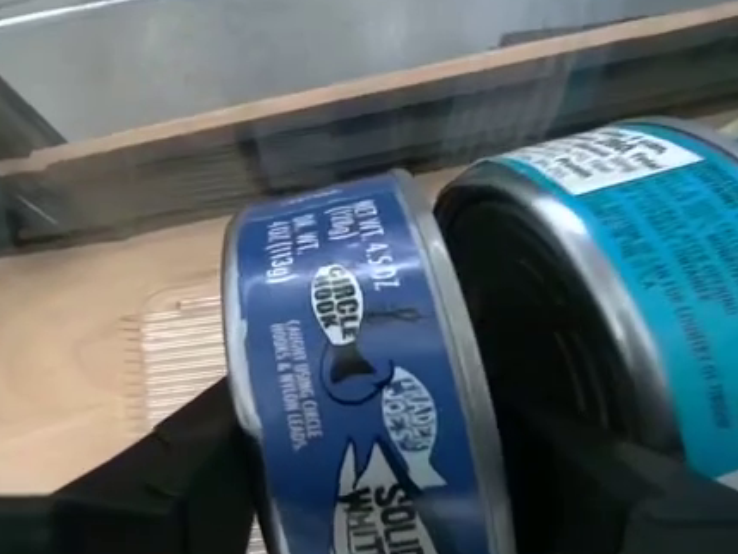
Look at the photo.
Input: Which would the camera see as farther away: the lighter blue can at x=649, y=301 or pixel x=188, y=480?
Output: lighter blue can at x=649, y=301
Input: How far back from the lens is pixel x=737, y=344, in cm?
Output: 8
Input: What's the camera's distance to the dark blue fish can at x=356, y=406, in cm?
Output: 7
